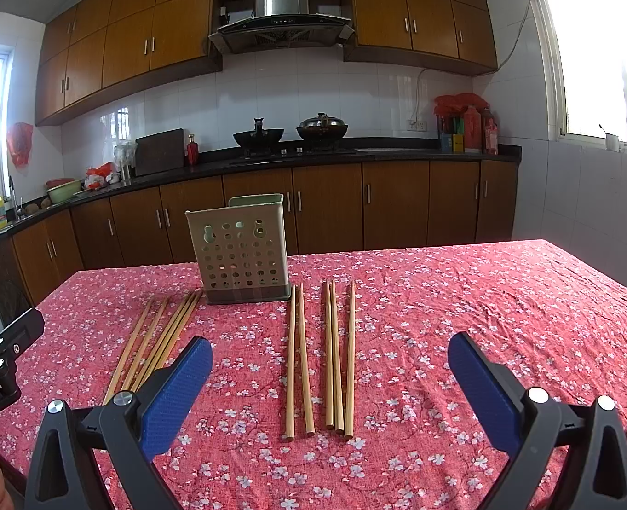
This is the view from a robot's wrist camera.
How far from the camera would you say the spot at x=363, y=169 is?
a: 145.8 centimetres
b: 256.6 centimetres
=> a
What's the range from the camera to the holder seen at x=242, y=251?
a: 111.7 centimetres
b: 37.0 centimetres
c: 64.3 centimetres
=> b
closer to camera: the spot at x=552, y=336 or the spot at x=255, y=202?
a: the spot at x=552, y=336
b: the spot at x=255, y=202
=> a
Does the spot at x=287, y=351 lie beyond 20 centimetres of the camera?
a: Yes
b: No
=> a
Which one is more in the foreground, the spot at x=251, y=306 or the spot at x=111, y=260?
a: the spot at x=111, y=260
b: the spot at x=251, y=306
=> b
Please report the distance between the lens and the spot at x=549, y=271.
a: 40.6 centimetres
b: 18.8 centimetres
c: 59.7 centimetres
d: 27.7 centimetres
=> a
